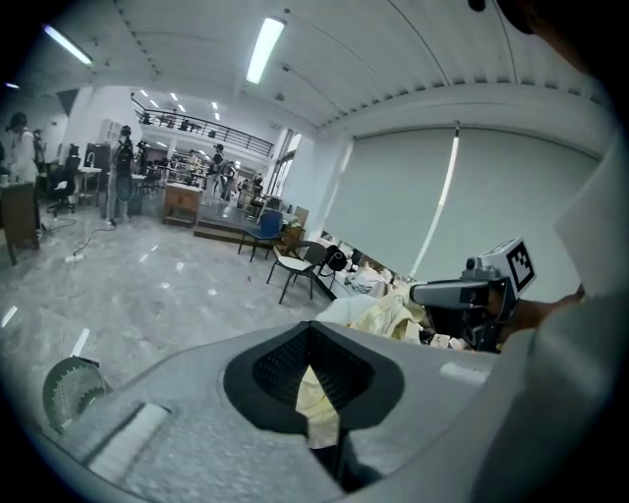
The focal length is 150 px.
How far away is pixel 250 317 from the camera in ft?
4.028

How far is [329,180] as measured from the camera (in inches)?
96.91

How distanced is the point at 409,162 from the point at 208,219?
345.6 centimetres

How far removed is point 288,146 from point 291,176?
1.379 meters

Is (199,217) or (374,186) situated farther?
(199,217)

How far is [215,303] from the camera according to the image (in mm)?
1209

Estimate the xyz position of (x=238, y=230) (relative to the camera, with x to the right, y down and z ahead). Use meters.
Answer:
(-1.461, -0.402, 2.786)

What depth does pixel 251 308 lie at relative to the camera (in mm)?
1334

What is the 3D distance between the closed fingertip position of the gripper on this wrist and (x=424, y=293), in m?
0.143

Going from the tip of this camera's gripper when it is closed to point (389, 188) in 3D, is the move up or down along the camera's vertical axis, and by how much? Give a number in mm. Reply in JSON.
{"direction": "up", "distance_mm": 853}

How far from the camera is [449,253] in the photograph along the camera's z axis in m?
1.078

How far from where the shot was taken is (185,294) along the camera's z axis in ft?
3.655

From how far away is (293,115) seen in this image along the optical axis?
2548 millimetres

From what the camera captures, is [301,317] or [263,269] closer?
[301,317]

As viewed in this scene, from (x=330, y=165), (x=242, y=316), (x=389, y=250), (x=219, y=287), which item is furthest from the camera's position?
(x=330, y=165)

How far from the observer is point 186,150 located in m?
3.057

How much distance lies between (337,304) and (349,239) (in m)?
1.119

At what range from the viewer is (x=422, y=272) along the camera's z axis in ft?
4.199

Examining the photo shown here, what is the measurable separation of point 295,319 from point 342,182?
2291mm

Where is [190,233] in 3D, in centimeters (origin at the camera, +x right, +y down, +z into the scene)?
(-216.9, -30.7, 222.4)

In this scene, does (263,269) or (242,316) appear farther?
(263,269)

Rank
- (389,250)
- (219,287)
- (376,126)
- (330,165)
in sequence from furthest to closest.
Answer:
1. (330,165)
2. (376,126)
3. (389,250)
4. (219,287)

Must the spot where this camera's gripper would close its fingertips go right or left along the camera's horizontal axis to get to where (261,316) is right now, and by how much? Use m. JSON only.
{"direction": "left", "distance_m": 0.475}

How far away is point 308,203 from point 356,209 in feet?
3.757

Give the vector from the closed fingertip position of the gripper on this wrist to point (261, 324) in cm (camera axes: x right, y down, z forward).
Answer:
(-45.0, 61.1, 110.2)

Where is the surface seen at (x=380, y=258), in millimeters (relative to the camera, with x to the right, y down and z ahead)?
(838, 102, 1699)

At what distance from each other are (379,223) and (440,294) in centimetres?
182.2
